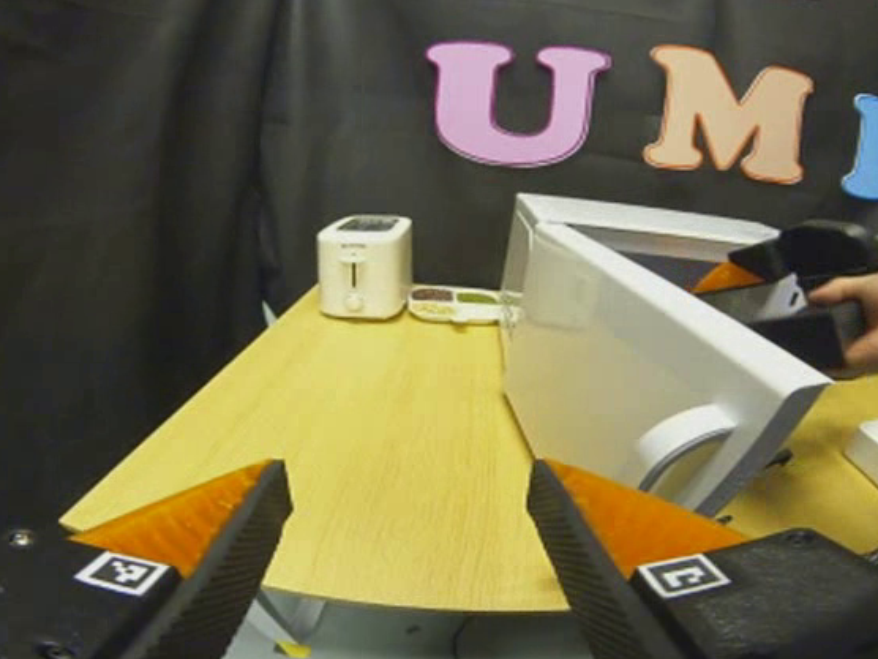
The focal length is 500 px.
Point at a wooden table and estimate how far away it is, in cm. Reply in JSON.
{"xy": [381, 451], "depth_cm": 43.3}
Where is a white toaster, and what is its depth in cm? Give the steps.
Pixel: (365, 266)
Edge pixels: (316, 268), (411, 268)
Size in the image = 411 − 316 = 95 px
Actual size ≈ 13.5 cm
Depth = focal length × actual size / size in the image = 500 × 13.5 / 95 = 71.1 cm
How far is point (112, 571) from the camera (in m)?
0.06
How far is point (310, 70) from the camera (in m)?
0.80
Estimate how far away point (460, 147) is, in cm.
83.2
